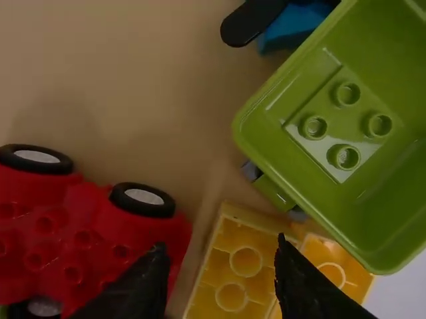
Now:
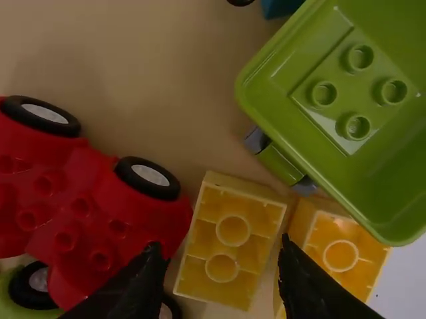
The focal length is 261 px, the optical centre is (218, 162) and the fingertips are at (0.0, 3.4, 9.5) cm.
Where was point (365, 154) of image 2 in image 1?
[354, 183]
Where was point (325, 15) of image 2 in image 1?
[315, 56]
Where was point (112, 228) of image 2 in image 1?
[115, 255]
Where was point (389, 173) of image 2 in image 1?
[377, 202]
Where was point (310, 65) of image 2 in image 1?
[302, 99]
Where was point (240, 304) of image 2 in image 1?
out of view
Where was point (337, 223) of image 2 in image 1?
[325, 246]
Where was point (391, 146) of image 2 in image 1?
[379, 175]
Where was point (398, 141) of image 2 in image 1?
[385, 170]
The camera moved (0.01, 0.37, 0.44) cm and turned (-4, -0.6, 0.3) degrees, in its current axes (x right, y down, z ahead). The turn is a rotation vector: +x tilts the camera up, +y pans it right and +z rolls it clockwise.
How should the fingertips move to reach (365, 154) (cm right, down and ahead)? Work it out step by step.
Same point in image 1: (354, 183)
Lens distortion: small
Without the rotation = (354, 183) rotated by (4, 0.6, -0.3) degrees = (357, 164)
Shift in y = 164 − 154 = 10 px
Pixels from centre = 164 − 162 = 2 px
Depth = (focal length × move down − pixels from centre × move ahead) ÷ shift = (261 × 0.37 − 2 × 0.44) ÷ 10 = (96.57 − 0.88) ÷ 10 = 95.69 ÷ 10 = 9.6 cm
Right of the camera = (x − centre x) × depth ÷ focal length = (365 − 218) × 9.6 ÷ 261 = 5.4 cm
Down from the camera = (y − centre y) × depth ÷ focal length = (154 − 162) × 9.6 ÷ 261 = -0.3 cm
Offset = (right, down, depth) − fingertips = (5.4, -0.3, 9.6) − (0.0, 3.4, 9.5) = (5.4, -3.7, 0.1) cm
Would closing now pinch that exact spot? no
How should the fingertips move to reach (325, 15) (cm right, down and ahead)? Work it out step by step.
Same point in image 1: (315, 56)
Lens distortion: small
Without the rotation = (315, 56) rotated by (4, 0.6, -0.3) degrees = (321, 33)
Shift in y = 33 − 15 = 18 px
Pixels from centre = 33 − 162 = -129 px
Depth = (focal length × move down − pixels from centre × move ahead) ÷ shift = (261 × 0.37 − (-129) × 0.44) ÷ 18 = (96.57 − (-56.76)) ÷ 18 = 153.33 ÷ 18 = 8.5 cm
Right of the camera = (x − centre x) × depth ÷ focal length = (325 − 218) × 8.5 ÷ 261 = 3.5 cm
Down from the camera = (y − centre y) × depth ÷ focal length = (15 − 162) × 8.5 ÷ 261 = -4.8 cm
Offset = (right, down, depth) − fingertips = (3.5, -4.8, 8.5) − (0.0, 3.4, 9.5) = (3.5, -8.2, -1.0) cm
Would closing now pinch that exact spot? no
